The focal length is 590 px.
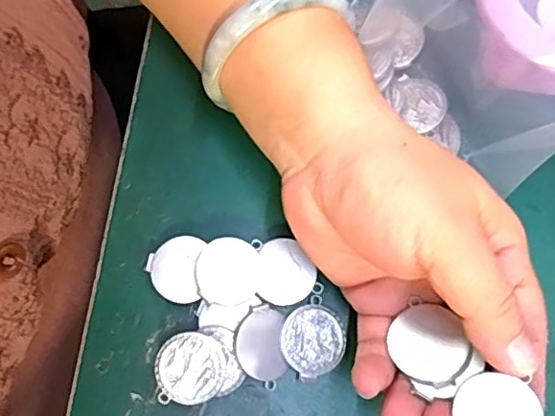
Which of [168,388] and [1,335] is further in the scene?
[168,388]

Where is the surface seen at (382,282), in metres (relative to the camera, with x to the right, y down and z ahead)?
(0.042, 0.030, 0.236)

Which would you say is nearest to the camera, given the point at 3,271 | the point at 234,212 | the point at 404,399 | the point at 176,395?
the point at 3,271

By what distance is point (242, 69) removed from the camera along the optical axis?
0.231m

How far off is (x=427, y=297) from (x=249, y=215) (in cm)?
8.7

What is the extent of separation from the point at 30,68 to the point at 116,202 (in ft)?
0.274

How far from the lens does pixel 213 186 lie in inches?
10.81

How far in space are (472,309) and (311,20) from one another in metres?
0.119

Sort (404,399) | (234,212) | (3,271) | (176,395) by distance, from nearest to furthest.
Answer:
1. (3,271)
2. (404,399)
3. (176,395)
4. (234,212)

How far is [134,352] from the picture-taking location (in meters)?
0.254

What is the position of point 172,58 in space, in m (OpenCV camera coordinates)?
(-0.051, -0.072, 0.282)

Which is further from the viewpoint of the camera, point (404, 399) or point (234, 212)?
point (234, 212)

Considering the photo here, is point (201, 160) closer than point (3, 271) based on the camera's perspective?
No

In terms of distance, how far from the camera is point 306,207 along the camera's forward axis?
223mm

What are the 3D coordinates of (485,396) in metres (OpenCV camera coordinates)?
(0.074, 0.067, 0.212)

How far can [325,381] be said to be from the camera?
0.845 feet

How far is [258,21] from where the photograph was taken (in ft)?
0.729

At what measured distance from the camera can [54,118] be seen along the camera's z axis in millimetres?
216

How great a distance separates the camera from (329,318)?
25.7cm

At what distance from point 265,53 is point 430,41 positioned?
0.103 metres

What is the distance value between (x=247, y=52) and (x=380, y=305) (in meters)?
0.113

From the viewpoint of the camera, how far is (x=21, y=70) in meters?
0.195

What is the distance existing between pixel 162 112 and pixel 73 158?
6.0 cm
